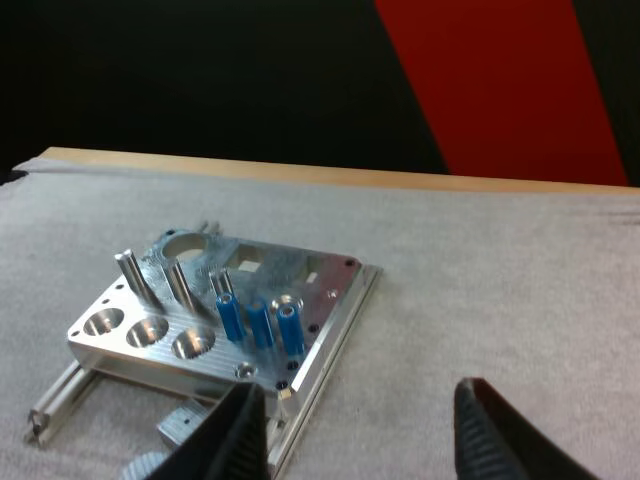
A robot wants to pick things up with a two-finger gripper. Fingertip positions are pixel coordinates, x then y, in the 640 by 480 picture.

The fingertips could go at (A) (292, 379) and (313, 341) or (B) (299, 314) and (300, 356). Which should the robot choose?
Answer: B

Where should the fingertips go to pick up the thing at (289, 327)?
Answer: [[280, 353], [303, 319]]

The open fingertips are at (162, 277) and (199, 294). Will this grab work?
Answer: Yes

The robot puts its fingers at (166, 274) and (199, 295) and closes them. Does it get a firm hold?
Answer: Yes

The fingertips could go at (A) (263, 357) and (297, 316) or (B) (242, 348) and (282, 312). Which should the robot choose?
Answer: B

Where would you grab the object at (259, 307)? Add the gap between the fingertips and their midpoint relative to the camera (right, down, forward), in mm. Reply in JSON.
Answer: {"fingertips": [[242, 336], [282, 324]], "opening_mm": 37, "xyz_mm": [-58, 72, 545]}

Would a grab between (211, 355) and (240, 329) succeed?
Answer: No

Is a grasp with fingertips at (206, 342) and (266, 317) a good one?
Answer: No

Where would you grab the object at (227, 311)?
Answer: [[217, 321], [249, 319]]

